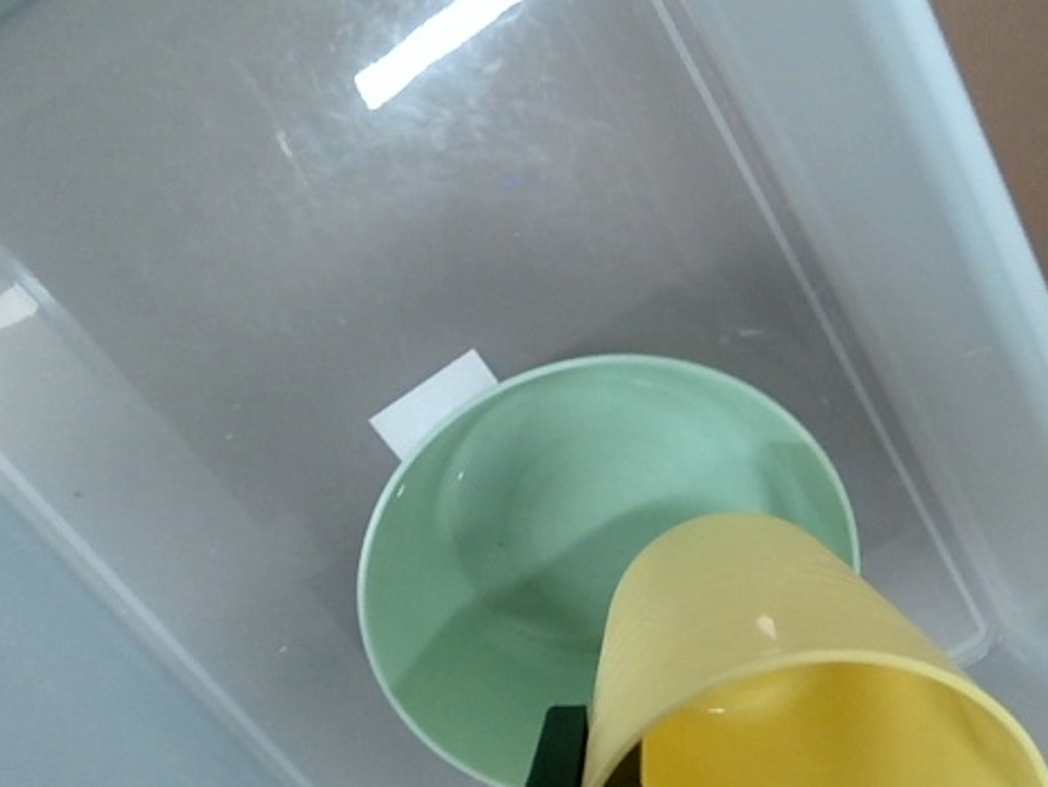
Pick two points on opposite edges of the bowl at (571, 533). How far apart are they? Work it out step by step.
True size ≈ 11.7 cm
Opposite edges: (376, 673), (783, 408)
Size in the image = √((783 - 376)² + (673 - 408)²) = 486 px
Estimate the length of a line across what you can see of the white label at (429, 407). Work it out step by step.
True size ≈ 3.5 cm
Opposite edges: (383, 442), (485, 366)
Size in the image = √((485 - 383)² + (442 - 366)²) = 127 px
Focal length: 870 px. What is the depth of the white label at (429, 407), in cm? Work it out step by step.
Distance from the camera = focal length × true size / size in the image = 870 × 3.5 / 127 = 24.0 cm
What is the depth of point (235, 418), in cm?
22.7
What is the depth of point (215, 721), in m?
0.256
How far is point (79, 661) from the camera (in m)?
0.240
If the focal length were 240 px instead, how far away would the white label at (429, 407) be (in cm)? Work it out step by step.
Distance from the camera = focal length × true size / size in the image = 240 × 3.5 / 127 = 6.6 cm
